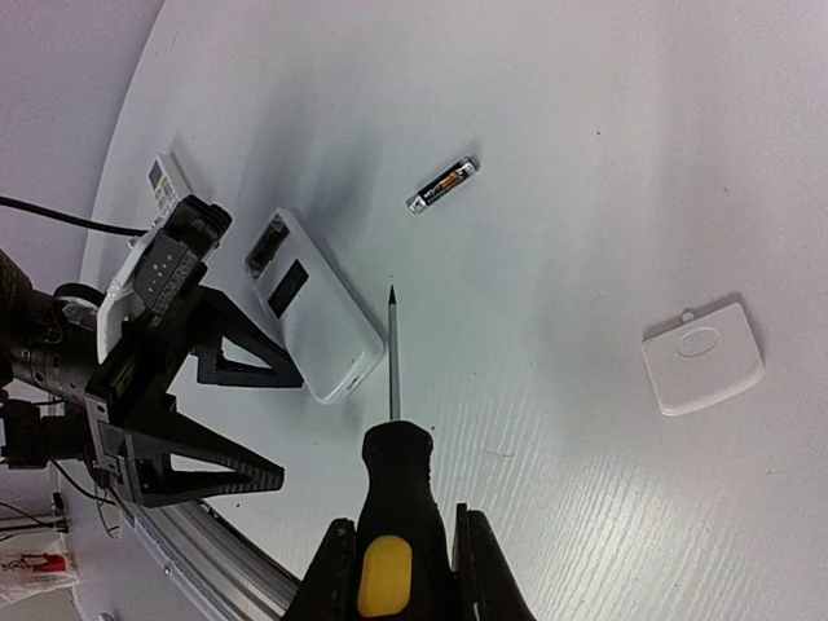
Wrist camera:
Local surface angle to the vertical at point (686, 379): 88°
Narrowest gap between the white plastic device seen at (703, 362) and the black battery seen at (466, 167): 120 millimeters
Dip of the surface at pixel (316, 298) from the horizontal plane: 1°
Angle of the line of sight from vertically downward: 33°
